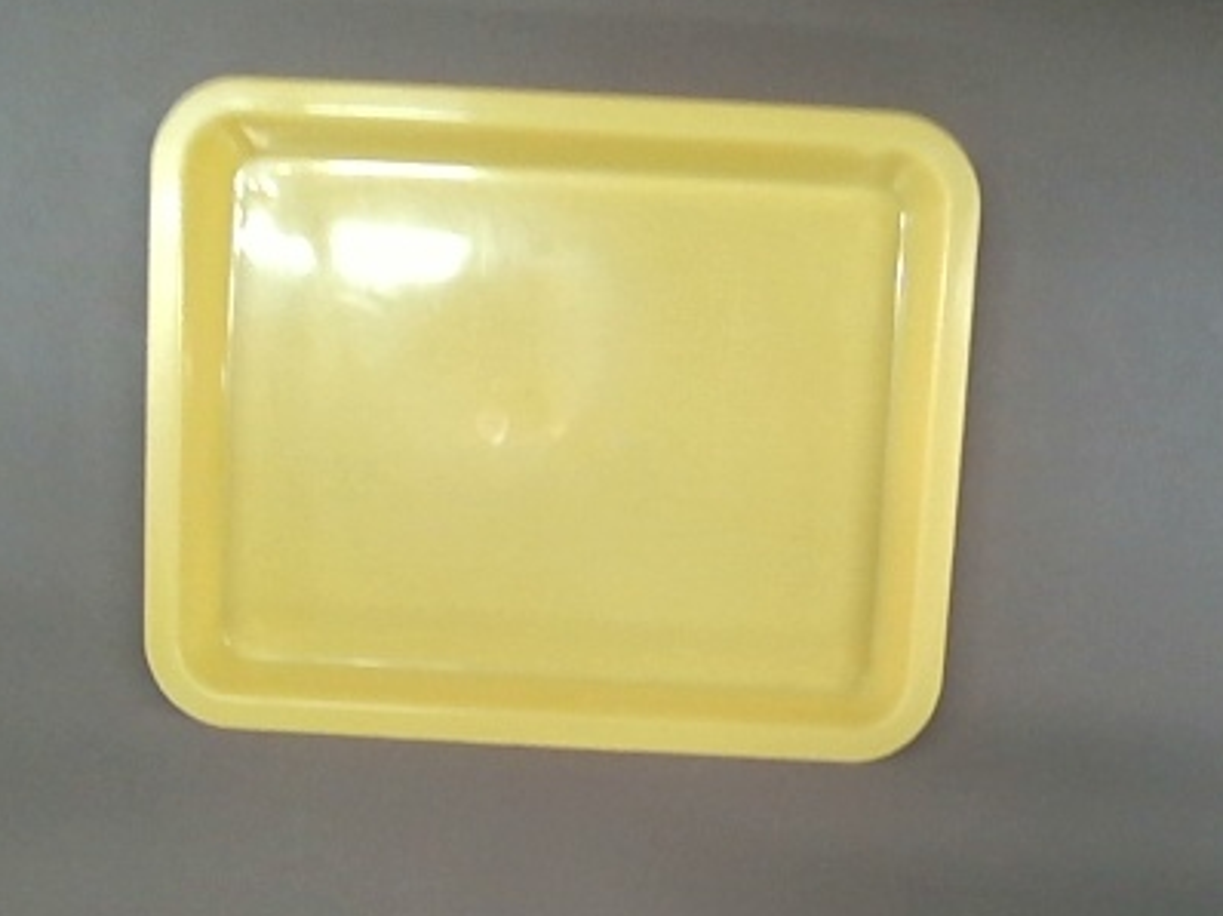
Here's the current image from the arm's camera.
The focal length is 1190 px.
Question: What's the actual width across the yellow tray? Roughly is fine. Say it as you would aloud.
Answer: Three hundred thirty-five millimetres.

